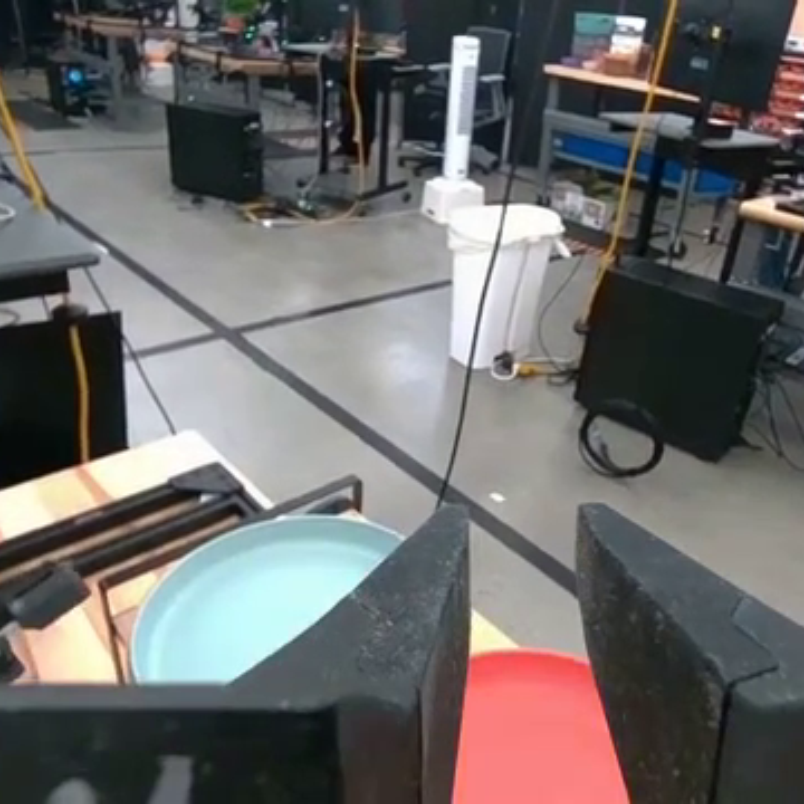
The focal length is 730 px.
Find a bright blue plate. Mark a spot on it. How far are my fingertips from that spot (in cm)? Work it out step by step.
Where the fingertips would meet: pixel (531, 530), depth ~ 10.9 cm
Bright blue plate: pixel (266, 579), depth ~ 50.5 cm
Ahead = object depth - fingertip depth = 50.5 - 10.9 = 39.6 cm
Right of the fingertips ~ -14.6 cm
Down from the fingertips ~ 10.2 cm
Distance = sqrt(ahead**2 + right**2 + down**2) = sqrt(39.6**2 + (-14.6)**2 + 10.2**2) = 43.4 cm
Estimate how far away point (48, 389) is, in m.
1.456
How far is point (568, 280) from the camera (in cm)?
401.2
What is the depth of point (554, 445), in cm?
267.6
